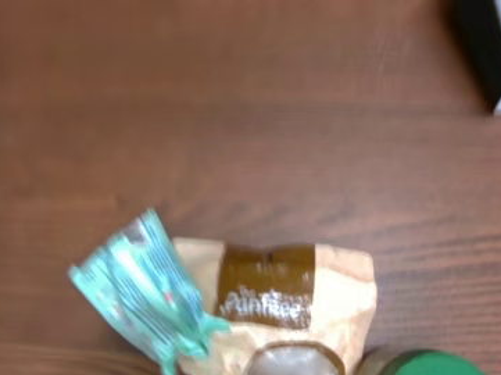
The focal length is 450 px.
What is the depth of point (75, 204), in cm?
36.2
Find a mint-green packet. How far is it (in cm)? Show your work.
Location: (133, 279)
Opposite edges: (118, 331), (189, 275)
Apparent size = sqrt((189 - 118)^2 + (331 - 275)^2) = 90 px
Physical size: about 6.1 cm
Distance = focal length * physical size / apparent size = 450 * 6.1 / 90 = 30.5 cm
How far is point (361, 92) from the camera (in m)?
0.373
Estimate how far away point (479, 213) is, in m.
0.353
